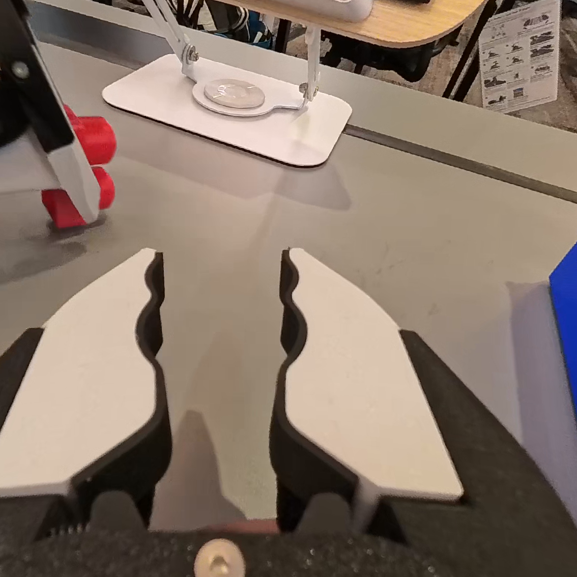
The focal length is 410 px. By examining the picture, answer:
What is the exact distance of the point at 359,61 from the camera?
1.556 metres

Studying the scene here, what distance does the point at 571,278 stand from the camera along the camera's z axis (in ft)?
0.944

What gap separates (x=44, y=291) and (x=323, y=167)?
9.84 inches

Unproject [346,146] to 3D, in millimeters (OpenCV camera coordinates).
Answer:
(49, -134, 399)

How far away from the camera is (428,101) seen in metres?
0.520

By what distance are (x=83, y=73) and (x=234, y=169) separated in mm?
219

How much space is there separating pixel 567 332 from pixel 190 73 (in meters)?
0.407

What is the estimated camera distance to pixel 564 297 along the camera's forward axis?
0.946 ft

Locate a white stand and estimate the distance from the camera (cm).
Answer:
[227,113], 38.3 cm

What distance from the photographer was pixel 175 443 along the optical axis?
17.3cm

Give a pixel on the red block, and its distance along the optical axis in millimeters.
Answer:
[98,139], 216 millimeters

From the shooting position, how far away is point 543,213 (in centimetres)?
38.6

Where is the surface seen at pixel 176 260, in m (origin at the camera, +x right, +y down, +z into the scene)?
(-0.073, -0.018, 0.247)

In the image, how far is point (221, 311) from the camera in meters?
0.229

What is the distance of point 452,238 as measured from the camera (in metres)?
0.331
